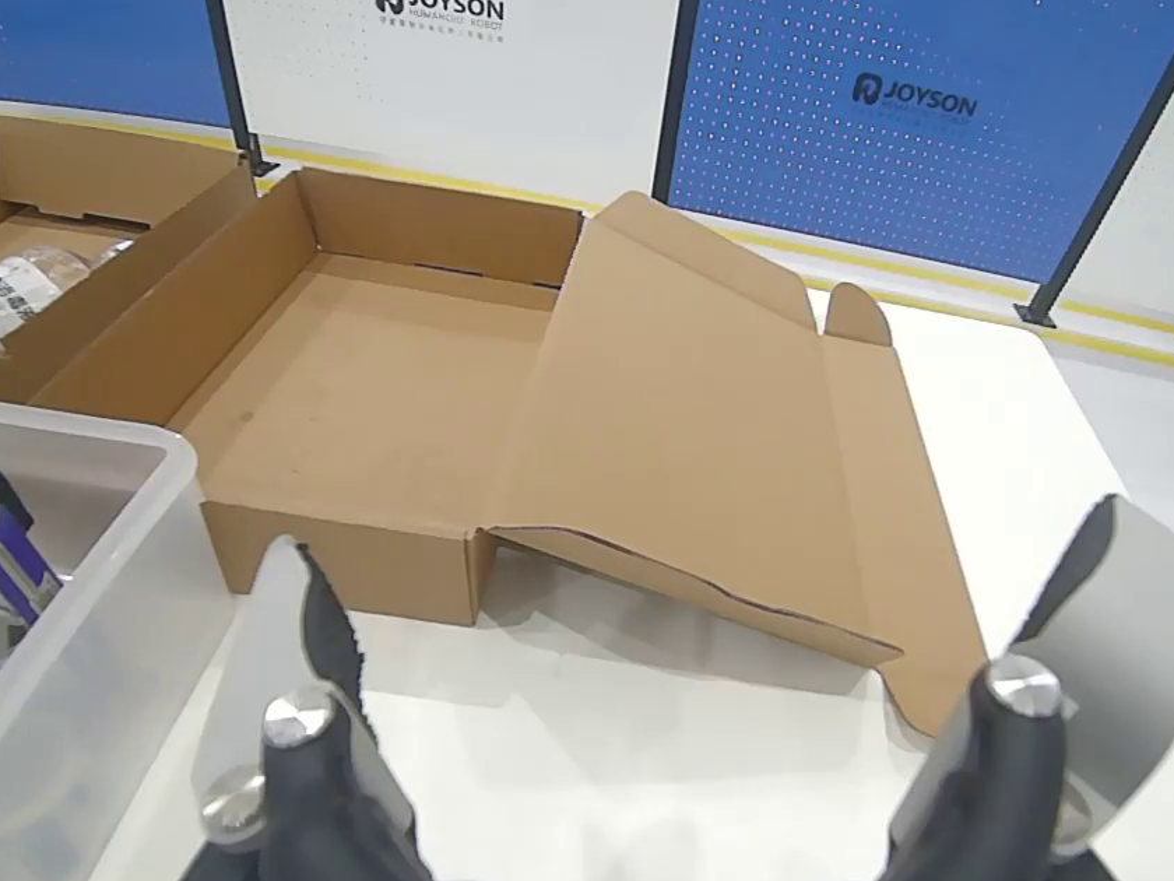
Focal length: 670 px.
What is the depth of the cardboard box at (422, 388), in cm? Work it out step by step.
Actual size: about 48.5 cm
Edges: (113, 325), (937, 494)
Apparent size = sqrt((937 - 113)^2 + (494 - 325)^2) = 841 px
Distance from the camera = focal length * actual size / apparent size = 670 * 48.5 / 841 = 38.6 cm
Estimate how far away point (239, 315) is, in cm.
42.9
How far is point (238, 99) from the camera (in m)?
2.264
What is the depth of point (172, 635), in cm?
25.7
